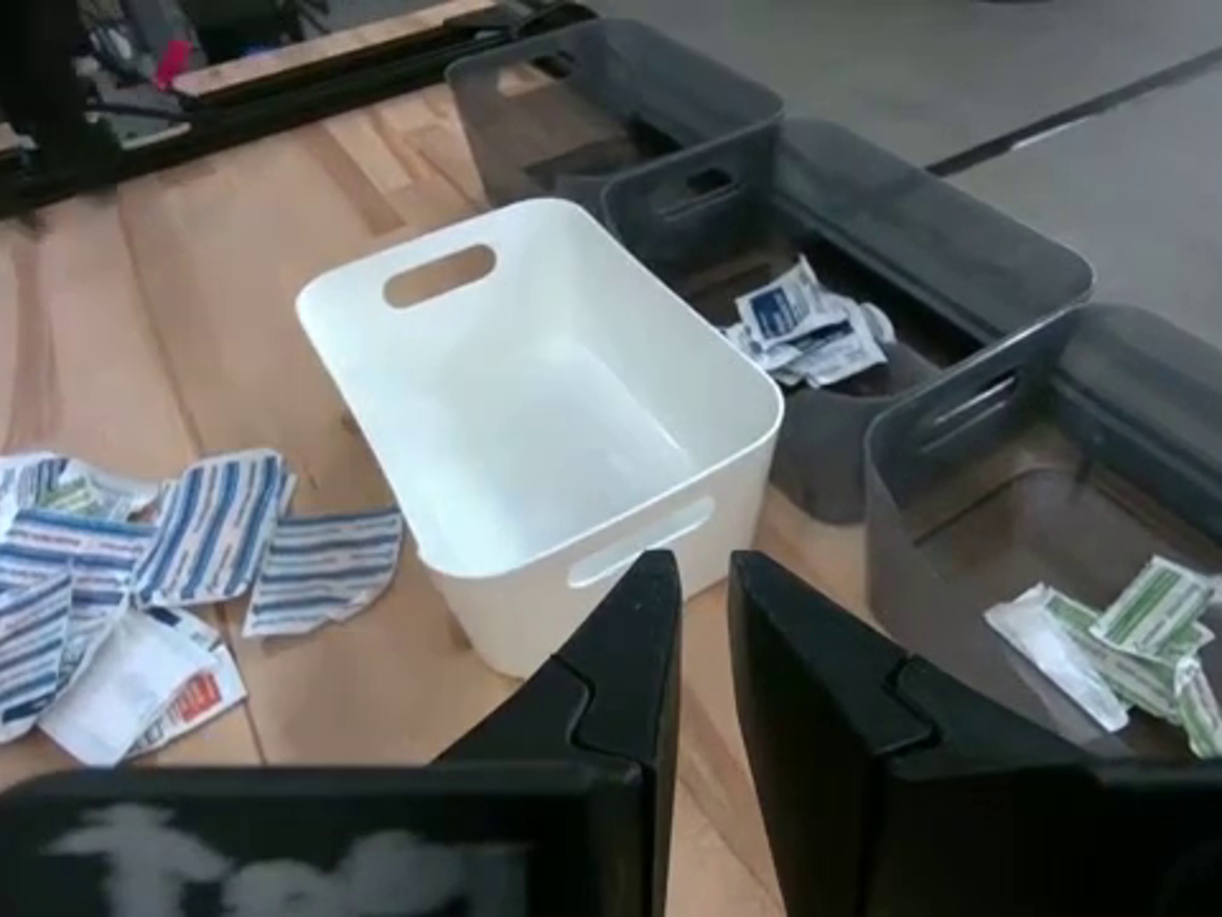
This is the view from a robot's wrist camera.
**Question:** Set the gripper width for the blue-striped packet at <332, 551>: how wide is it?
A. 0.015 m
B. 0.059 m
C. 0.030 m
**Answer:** B.

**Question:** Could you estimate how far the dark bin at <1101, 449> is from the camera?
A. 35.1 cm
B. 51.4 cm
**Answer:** A.

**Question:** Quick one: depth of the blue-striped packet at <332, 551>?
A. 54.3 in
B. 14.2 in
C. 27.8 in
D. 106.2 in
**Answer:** B.

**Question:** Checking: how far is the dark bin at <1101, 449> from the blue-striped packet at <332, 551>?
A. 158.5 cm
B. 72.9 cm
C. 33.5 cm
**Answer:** C.

